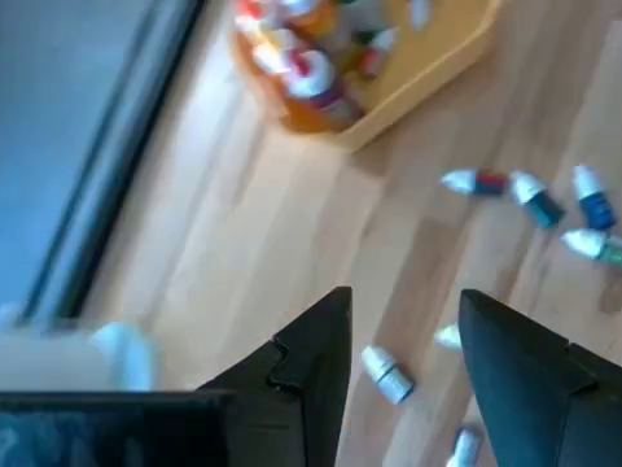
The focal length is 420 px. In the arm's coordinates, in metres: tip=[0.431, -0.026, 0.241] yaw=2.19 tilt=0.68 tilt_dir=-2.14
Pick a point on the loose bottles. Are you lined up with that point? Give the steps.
Loose bottles: at (388, 375)
Going straight down, the gripper lands at: (475, 339)
Error right in the picture ~ -0.067 m
Error up in the picture ~ -0.027 m
Picture right, in the arm's axes = (cos(yaw), sin(yaw)) = (cos(2.19), sin(2.19)) = (-0.580, 0.814)
Picture up, in the arm's axes = (-sin(yaw), cos(yaw)) = (-0.814, -0.580)
Move = error right * picture right + error up * picture up = -0.067 * (-0.580, 0.814) + (-0.027) * (-0.814, -0.580) = (0.061, -0.039) m
New position = tip + move = (0.431, -0.026) + (0.061, -0.039) = (0.492, -0.065) m
Distance to move = sqrt(0.061**2 + (-0.039)**2) = 0.072 m
Lined up (within 0.02 m)? 0.072 >= 0.02, so no
